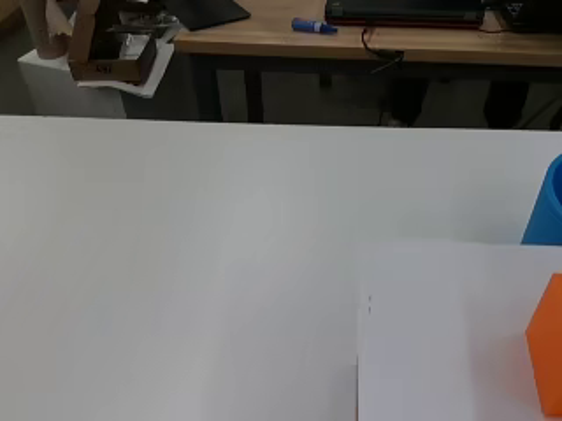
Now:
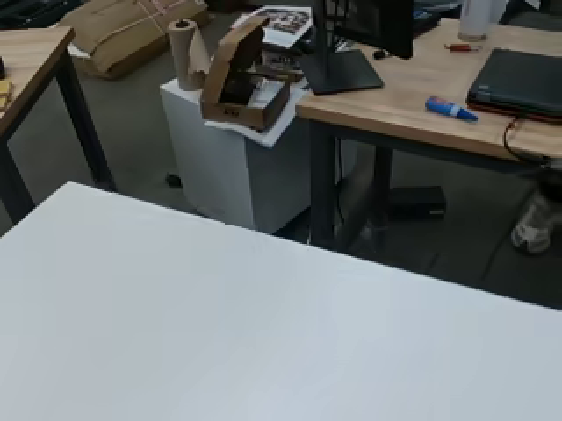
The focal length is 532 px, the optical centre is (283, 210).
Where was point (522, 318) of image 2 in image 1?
[412, 135]
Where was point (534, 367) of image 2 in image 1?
[429, 161]
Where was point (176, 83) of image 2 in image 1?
[35, 54]
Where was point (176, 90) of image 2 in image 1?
[37, 60]
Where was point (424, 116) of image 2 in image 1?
[293, 35]
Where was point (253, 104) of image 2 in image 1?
[125, 57]
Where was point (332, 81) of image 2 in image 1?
[203, 17]
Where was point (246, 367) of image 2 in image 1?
[210, 209]
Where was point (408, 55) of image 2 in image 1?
out of view
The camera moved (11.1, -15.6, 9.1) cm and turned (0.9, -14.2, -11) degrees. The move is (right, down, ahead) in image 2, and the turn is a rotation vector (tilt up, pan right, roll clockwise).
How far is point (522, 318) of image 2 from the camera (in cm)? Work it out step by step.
In image 1: (412, 135)
Lens distortion: small
Corrected for the turn = (412, 135) rotated by (-0.9, 14.2, 11) degrees = (576, 178)
Parallax in y = 178 - 318 = -140 px
Pixels from centre = 178 - 210 = -32 px
Depth = (focal length * move down - pixels from centre * move ahead) / parallax = (532 * (-15.6) - (-32) * 9.1) / (-140) = (-8299.2 - (-291.2)) / (-140) = -8008 / (-140) = 57.2 cm
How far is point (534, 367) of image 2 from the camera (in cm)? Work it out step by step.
In image 1: (429, 161)
Lens distortion: small
Corrected for the turn = (429, 161) rotated by (-0.9, 14.2, 11) degrees = (590, 210)
Parallax in y = 210 - 367 = -157 px
Pixels from centre = 210 - 210 = 0 px
Depth = (focal length * move down - pixels from centre * move ahead) / parallax = (532 * (-15.6) - 0 * 9.1) / (-157) = (-8299.2 - 0) / (-157) = -8299.2 / (-157) = 52.9 cm
